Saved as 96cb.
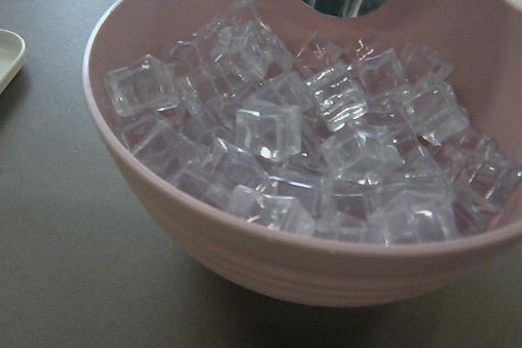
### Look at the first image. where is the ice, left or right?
Left

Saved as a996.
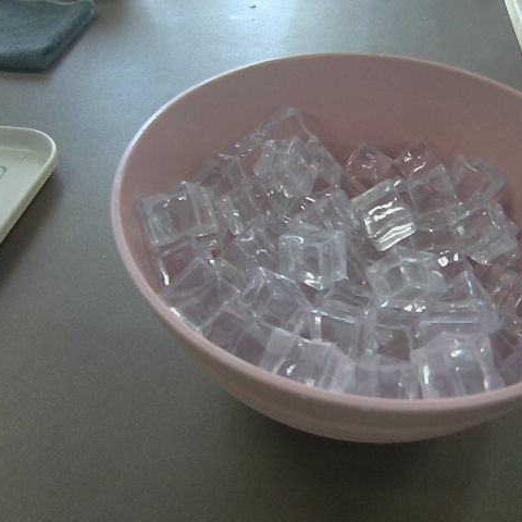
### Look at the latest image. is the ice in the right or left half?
Right

